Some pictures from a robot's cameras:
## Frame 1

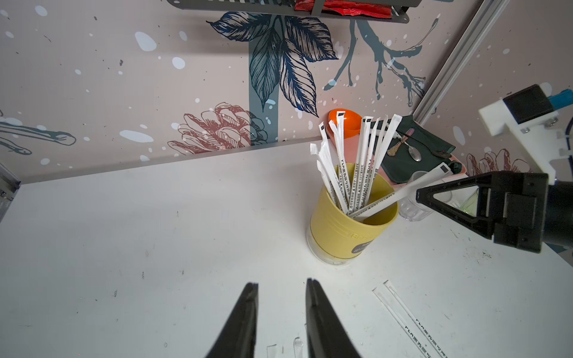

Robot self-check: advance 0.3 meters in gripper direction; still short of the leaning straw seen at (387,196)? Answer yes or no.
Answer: No
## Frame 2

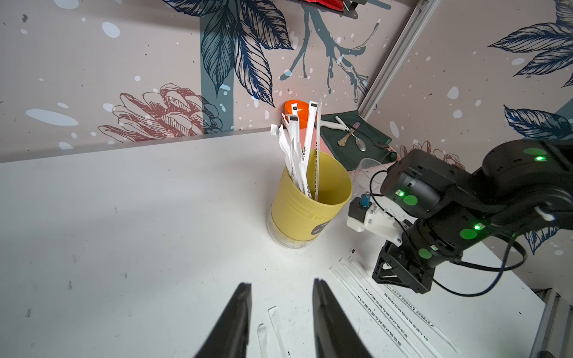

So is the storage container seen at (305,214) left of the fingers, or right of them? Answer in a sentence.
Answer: Relative to the gripper, the storage container seen at (305,214) is on the right.
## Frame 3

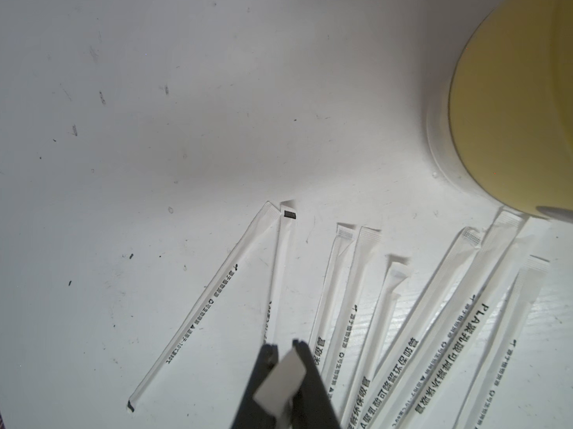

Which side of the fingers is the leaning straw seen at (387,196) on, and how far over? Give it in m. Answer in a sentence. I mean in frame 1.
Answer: Laterally, the leaning straw seen at (387,196) lies away from the gripper tips by 0.154 meters right.
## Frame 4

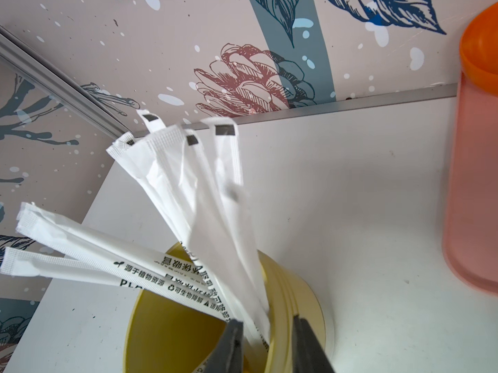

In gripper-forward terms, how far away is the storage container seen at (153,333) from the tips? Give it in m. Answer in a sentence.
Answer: To be level with the storage container seen at (153,333), the gripper must still advance 0.049 meters.
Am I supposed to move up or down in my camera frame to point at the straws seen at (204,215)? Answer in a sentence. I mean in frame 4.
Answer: To aim directly at the straws seen at (204,215), the end effector must shift, in its own camera frame, up.
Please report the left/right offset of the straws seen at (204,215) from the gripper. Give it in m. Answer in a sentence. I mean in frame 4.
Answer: The side-to-side move that centers the gripper on the straws seen at (204,215) is 0.029 meters left.
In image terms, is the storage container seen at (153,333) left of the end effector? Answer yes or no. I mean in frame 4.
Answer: Yes
